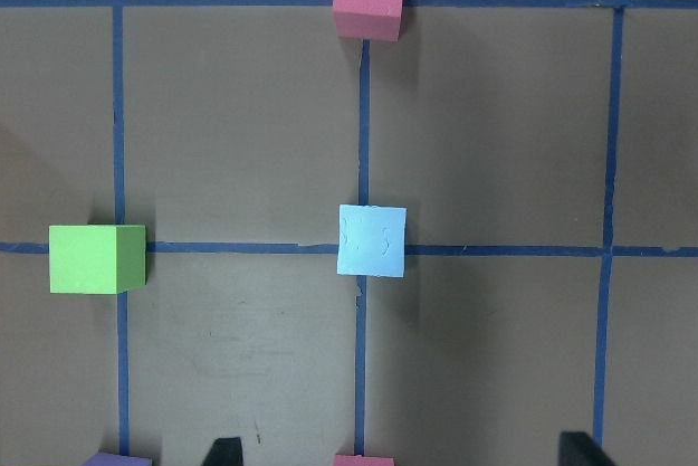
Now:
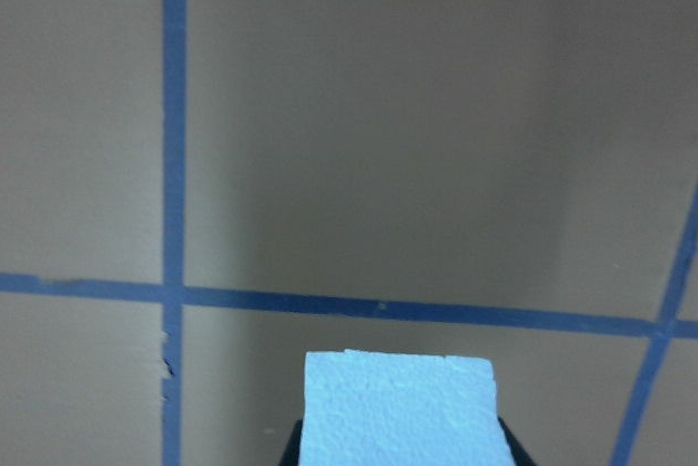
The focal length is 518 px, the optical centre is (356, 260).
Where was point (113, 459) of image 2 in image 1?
[328, 345]
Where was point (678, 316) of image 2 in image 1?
[613, 244]
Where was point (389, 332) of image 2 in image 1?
[469, 262]
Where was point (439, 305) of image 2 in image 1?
[493, 246]
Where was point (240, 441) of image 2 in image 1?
[395, 330]
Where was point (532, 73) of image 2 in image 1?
[523, 134]
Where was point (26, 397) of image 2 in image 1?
[286, 311]
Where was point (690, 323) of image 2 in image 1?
[621, 247]
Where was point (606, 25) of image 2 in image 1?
[553, 112]
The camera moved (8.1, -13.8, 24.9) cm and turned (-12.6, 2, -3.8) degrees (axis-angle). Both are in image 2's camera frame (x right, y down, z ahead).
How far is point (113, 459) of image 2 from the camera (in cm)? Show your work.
In image 1: (328, 345)
Lens distortion: small
With the camera's turn undone = (328, 345) rotated by (12.6, -2, 3.8) degrees = (308, 228)
Disparity in y = 228 - 459 = -231 px
Pixels from centre = 228 - 260 = -32 px
Depth = (focal length * move down - pixels from centre * move ahead) / disparity = (518 * (-13.8) - (-32) * 24.9) / (-231) = (-7148.4 - (-796.8)) / (-231) = -6351.6 / (-231) = 27.5 cm
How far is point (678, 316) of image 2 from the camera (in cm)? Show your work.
In image 1: (613, 244)
Lens distortion: small
With the camera's turn undone = (613, 244) rotated by (12.6, -2, 3.8) degrees = (602, 146)
Disparity in y = 146 - 316 = -170 px
Pixels from centre = 146 - 260 = -114 px
Depth = (focal length * move down - pixels from centre * move ahead) / disparity = (518 * (-13.8) - (-114) * 24.9) / (-170) = (-7148.4 - (-2838.6)) / (-170) = -4309.8 / (-170) = 25.4 cm
